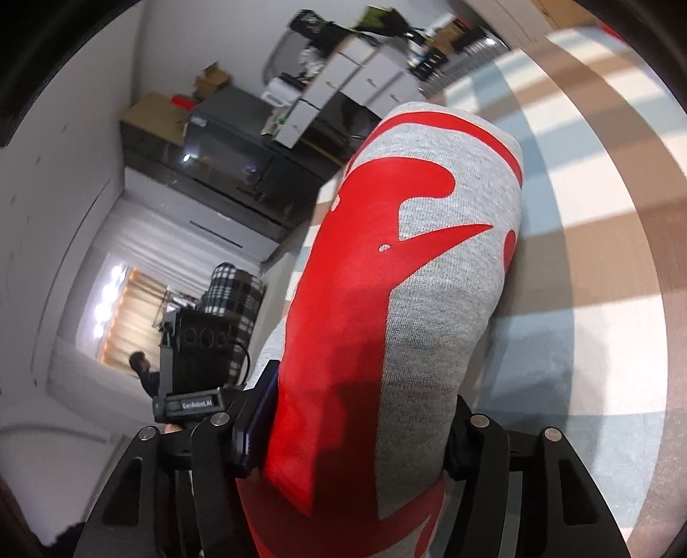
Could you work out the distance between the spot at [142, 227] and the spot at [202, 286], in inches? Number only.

44.3

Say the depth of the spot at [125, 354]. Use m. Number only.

3.165

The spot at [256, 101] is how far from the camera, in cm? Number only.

149.8

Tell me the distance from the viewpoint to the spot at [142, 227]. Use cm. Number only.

243.2

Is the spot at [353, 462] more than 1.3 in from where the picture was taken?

Yes

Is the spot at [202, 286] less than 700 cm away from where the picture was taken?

Yes

